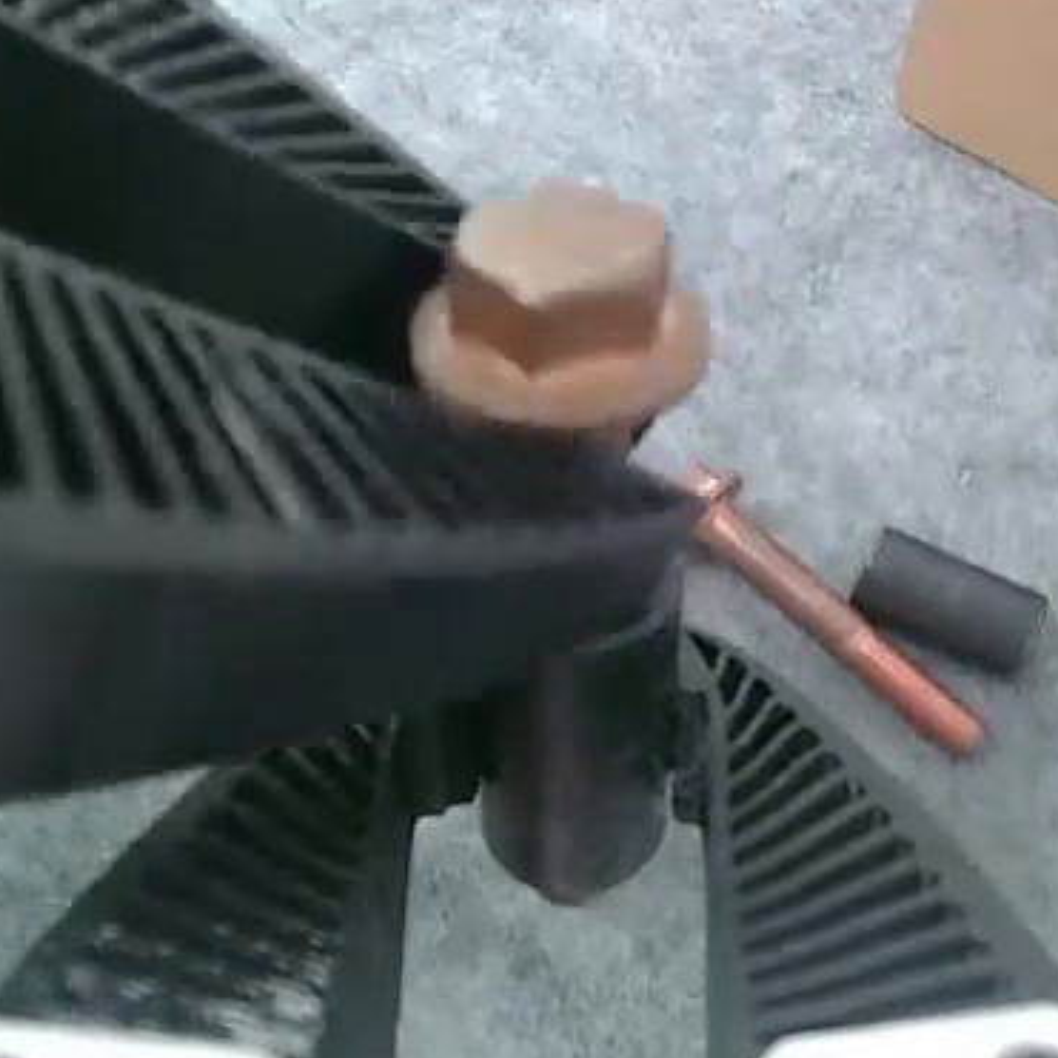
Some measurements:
Query: Farther one, the bolt at pixel (557, 303) or the upright black sleeve at pixel (577, 742)?
Result: the upright black sleeve
